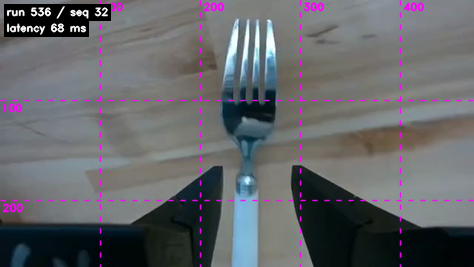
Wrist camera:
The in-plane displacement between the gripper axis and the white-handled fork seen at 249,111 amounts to 5 millimetres left and 29 millimetres up.
